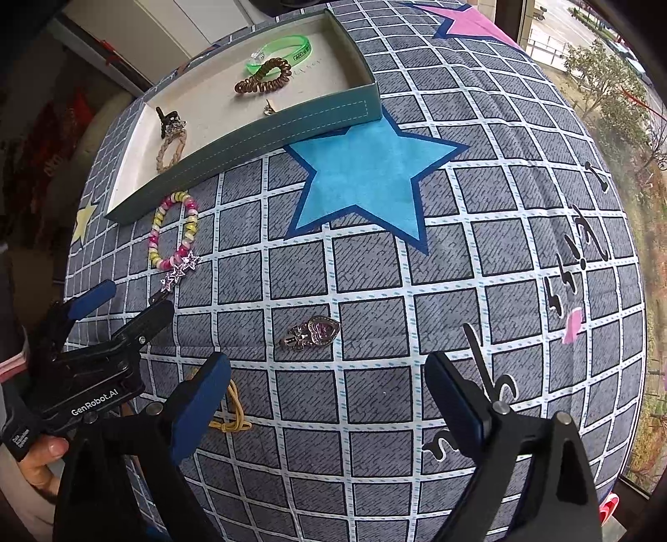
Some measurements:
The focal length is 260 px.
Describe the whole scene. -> Small accessories, including a beaded bracelet and a shiny ornate piece, lie on a patterned cloth near an open shallow box that holds a few more of them. An open black gripper with blue pads reaches in from the bottom, and another gripper is on the left with a person's fingers near it. Part of the outdoors with plants shows on the right.
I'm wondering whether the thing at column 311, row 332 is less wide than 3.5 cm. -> Yep.
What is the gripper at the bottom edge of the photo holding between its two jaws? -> Nothing, its jaws are open.
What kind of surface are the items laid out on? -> They are on a dark grey cloth with a white grid, decorated with colourful stars and black lettering.
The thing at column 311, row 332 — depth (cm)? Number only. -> 14.4
